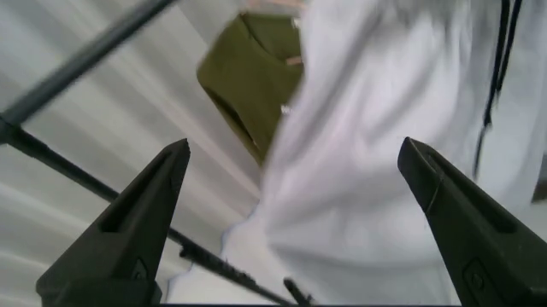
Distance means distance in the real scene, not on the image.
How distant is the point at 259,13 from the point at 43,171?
964 mm

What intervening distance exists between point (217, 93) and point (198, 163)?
27.96 inches

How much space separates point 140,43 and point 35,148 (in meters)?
0.67

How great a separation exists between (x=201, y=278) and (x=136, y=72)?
3.529 feet

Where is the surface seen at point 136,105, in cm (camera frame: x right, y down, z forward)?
(-49.8, -18.4, 101.2)

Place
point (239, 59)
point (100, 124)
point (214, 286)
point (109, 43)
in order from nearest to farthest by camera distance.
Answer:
1. point (109, 43)
2. point (239, 59)
3. point (100, 124)
4. point (214, 286)

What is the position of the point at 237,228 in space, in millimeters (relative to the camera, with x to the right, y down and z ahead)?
(-195, 411, 1556)

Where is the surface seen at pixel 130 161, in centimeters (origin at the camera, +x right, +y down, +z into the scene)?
(-57.8, 2.6, 112.6)

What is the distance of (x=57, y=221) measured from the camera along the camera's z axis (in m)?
1.08

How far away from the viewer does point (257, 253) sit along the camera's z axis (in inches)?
54.82

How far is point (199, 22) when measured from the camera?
0.97 meters

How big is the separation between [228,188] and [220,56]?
0.97 meters

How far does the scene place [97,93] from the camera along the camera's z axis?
0.94 metres

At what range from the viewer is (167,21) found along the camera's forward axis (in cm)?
92.1

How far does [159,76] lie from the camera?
1.00 metres

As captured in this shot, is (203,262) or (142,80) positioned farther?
(142,80)

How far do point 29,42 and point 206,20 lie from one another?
0.53m

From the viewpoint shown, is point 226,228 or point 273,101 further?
point 226,228

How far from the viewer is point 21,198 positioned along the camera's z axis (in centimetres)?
97.4

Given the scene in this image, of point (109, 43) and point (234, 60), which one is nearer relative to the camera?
point (109, 43)

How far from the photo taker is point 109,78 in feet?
3.06

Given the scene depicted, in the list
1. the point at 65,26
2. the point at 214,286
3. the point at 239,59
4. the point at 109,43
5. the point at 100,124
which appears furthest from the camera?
the point at 214,286

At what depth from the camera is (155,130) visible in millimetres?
1096
